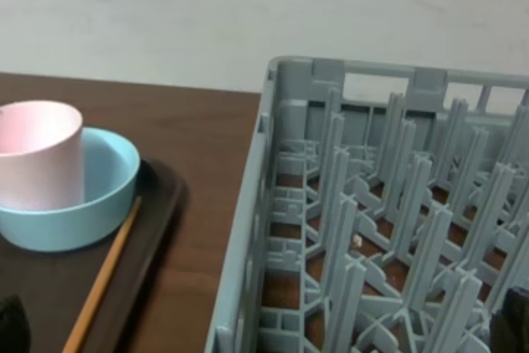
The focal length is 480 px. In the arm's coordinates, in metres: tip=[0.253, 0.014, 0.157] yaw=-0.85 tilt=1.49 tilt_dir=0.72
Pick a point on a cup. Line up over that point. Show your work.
Cup: pixel (19, 140)
Where the gripper would land: below the image
Offset right in the image: about -0.170 m
Offset up in the image: about 0.241 m
Image right, in the arm's axes = (cos(yaw), sin(yaw)) = (cos(-0.85), sin(-0.85)) = (0.660, -0.751)
Image up, in the arm's axes = (-sin(yaw), cos(yaw)) = (0.751, 0.660)
Move = offset right * image right + offset up * image up = -0.170 * (0.660, -0.751) + 0.241 * (0.751, 0.660) = (0.069, 0.287) m
New position = tip + move = (0.253, 0.014) + (0.069, 0.287) = (0.322, 0.301) m
Distance to move = sqrt(0.069^2 + 0.287^2) = 0.295 m
Lined up before the move (within 0.02 m)? 0.295 >= 0.02, so no
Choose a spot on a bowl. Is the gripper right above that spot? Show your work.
Bowl: pixel (46, 231)
Where the gripper would land: below the image
Offset right in the image: about -0.139 m
Offset up in the image: about 0.192 m
Image right, in the arm's axes = (cos(yaw), sin(yaw)) = (cos(-0.85), sin(-0.85)) = (0.660, -0.751)
Image up, in the arm's axes = (-sin(yaw), cos(yaw)) = (0.751, 0.660)
Move = offset right * image right + offset up * image up = -0.139 * (0.660, -0.751) + 0.192 * (0.751, 0.660) = (0.052, 0.231) m
New position = tip + move = (0.253, 0.014) + (0.052, 0.231) = (0.305, 0.245) m
Distance to move = sqrt(0.052^2 + 0.231^2) = 0.237 m
Lined up (within 0.02 m)? 0.237 >= 0.02, so no
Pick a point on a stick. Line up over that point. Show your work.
Stick: pixel (75, 339)
Where the gripper would land: below the image
Offset right in the image: about -0.101 m
Offset up in the image: about 0.125 m
Image right, in the arm's axes = (cos(yaw), sin(yaw)) = (cos(-0.85), sin(-0.85)) = (0.660, -0.751)
Image up, in the arm's axes = (-sin(yaw), cos(yaw)) = (0.751, 0.660)
Move = offset right * image right + offset up * image up = -0.101 * (0.660, -0.751) + 0.125 * (0.751, 0.660) = (0.027, 0.158) m
New position = tip + move = (0.253, 0.014) + (0.027, 0.158) = (0.280, 0.172) m
Distance to move = sqrt(0.027^2 + 0.158^2) = 0.160 m
Lined up before the move (within 0.02 m)? 0.160 >= 0.02, so no
